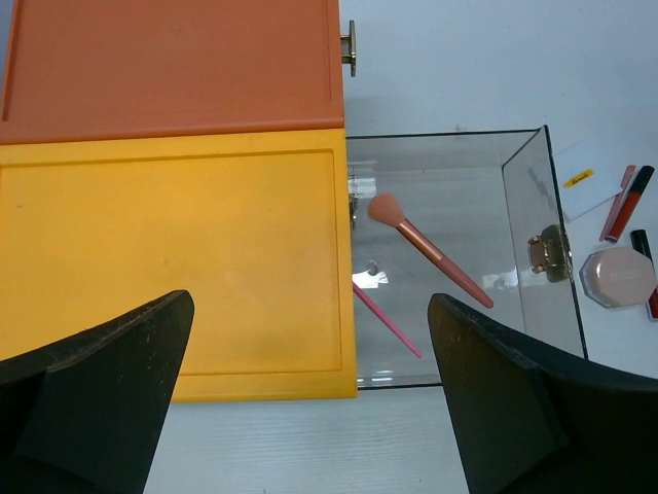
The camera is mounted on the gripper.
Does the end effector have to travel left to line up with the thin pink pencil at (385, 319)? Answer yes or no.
no

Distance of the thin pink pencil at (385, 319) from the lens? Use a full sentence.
From the viewpoint of this photo, the thin pink pencil at (385, 319) is 45.4 cm away.

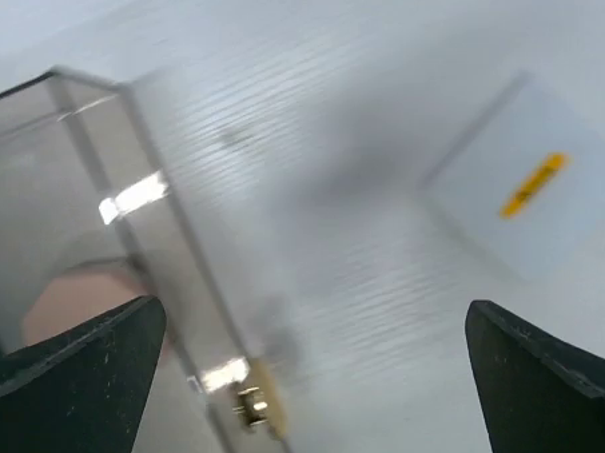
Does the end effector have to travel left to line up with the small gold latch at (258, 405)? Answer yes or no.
yes

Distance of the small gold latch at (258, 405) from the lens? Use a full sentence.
From the viewpoint of this photo, the small gold latch at (258, 405) is 26.7 cm away.

